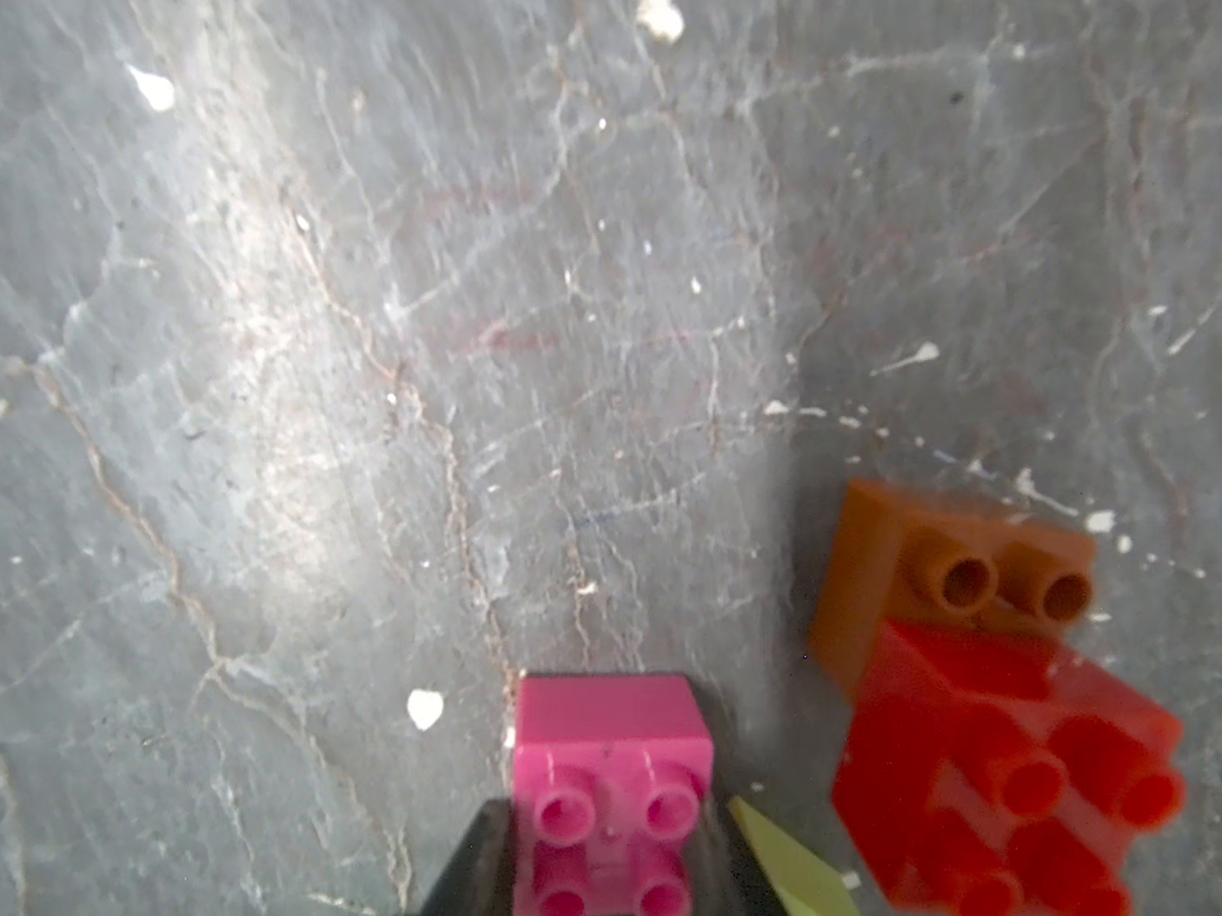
depth reading for the pink brick seen at column 609, row 736 = 92 millimetres
the pink brick seen at column 609, row 736 real width = 29 millimetres
estimated 3D distance, the pink brick seen at column 609, row 736 to the red lego brick seen at column 1003, row 783 = 53 millimetres
